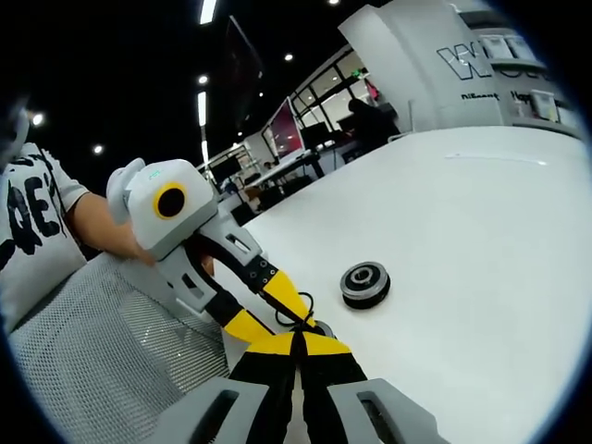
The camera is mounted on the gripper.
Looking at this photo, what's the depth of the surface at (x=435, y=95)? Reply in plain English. Relative to the camera, the surface at (x=435, y=95) sits at a depth of 120.5 cm.
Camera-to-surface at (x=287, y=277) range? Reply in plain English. From the lens, the surface at (x=287, y=277) is about 14.2 cm away.
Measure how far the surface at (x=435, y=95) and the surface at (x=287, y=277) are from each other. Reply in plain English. The surface at (x=435, y=95) and the surface at (x=287, y=277) are 225.1 cm apart.
